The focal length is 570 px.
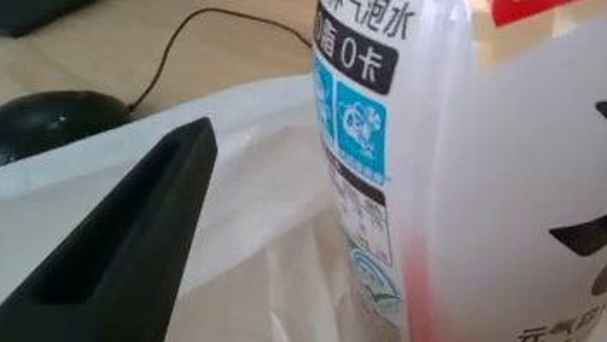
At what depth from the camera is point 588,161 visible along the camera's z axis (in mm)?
67

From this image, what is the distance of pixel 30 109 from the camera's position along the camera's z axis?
340mm

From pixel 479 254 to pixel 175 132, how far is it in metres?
0.07

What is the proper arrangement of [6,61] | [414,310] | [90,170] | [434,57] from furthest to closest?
[6,61]
[90,170]
[414,310]
[434,57]

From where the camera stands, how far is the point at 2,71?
456mm

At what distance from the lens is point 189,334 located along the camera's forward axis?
0.716 ft

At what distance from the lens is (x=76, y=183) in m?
0.16

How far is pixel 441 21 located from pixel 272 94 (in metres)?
0.11

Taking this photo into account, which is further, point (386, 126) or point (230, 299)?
point (230, 299)

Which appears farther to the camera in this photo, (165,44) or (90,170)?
(165,44)

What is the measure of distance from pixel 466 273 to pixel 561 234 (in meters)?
0.02

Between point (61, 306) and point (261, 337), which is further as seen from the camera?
point (261, 337)

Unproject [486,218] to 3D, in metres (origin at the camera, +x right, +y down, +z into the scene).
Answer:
(0.025, 0.007, 0.075)

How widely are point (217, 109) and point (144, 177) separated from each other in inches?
2.62

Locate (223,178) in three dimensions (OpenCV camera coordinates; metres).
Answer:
(-0.023, 0.002, 0.178)

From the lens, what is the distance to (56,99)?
0.35 m

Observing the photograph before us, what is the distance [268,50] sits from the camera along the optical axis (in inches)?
17.83

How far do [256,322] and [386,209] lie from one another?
0.477 feet

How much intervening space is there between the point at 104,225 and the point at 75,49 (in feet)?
1.40

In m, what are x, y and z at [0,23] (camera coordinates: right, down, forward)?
(-0.243, -0.122, 0.503)

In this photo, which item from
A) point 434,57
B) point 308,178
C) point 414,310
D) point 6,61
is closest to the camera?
point 434,57

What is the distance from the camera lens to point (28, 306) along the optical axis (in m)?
0.08

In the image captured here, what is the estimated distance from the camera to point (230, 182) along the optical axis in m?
0.18
